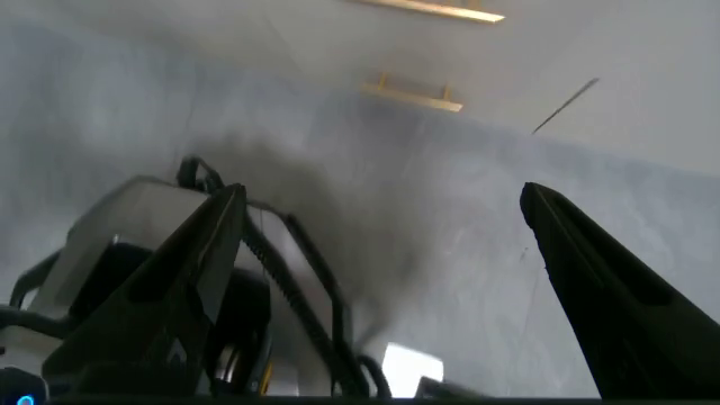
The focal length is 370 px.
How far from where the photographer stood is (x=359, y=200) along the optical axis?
0.69m

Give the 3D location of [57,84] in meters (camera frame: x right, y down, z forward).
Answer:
(-0.669, -0.256, 0.810)

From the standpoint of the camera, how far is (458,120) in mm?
671

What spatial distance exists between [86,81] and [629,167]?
109.7 centimetres

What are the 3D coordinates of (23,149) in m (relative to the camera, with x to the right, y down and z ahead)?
(-0.754, -0.115, 0.818)

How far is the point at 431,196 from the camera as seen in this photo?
667mm

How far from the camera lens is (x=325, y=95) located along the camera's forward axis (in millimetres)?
717

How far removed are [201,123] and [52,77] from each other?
0.39 metres

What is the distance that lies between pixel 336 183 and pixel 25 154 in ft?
2.37

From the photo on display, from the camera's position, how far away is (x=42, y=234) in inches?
31.81

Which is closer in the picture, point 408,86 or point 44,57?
point 408,86

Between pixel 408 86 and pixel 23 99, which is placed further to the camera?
pixel 23 99

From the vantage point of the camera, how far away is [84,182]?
0.79 m

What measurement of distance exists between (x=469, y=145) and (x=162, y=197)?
520 mm

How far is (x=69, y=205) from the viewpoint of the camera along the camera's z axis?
79.7cm

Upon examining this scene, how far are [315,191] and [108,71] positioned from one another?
1.766 feet

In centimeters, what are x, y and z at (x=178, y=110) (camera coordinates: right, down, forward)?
(-37.5, -18.6, 76.2)

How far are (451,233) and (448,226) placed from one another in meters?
0.01

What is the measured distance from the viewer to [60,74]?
811 millimetres

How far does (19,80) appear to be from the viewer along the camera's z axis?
0.83 m
